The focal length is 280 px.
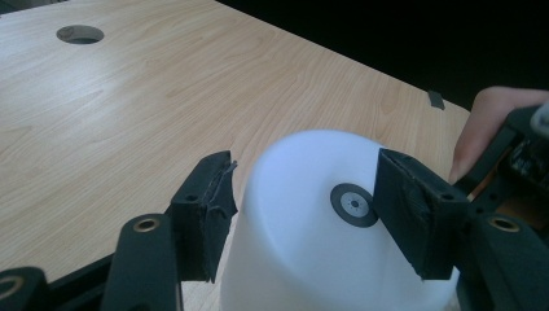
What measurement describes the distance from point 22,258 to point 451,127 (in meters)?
0.477

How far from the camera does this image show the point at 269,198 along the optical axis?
112 millimetres

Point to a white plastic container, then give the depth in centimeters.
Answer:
[311, 246], 10.3 centimeters

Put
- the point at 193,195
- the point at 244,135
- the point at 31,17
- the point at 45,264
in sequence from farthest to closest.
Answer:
the point at 31,17
the point at 244,135
the point at 45,264
the point at 193,195

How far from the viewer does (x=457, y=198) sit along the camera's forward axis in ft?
0.227

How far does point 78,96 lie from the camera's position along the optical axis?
0.274m

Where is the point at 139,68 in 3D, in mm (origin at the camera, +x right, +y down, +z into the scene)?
(-157, -102, 327)

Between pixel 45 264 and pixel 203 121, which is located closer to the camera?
pixel 45 264

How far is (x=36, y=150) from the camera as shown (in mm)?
222

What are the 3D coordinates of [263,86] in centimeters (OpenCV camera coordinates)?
(-1.2, -8.8, 36.0)

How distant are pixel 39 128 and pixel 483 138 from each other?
0.325 metres

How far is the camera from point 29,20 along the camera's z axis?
0.343 metres

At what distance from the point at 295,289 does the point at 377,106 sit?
343 mm

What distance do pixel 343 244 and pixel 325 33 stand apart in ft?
1.692

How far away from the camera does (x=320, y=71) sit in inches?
16.61

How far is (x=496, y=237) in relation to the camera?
58 millimetres

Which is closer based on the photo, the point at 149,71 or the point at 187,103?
the point at 187,103

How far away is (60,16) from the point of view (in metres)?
0.364
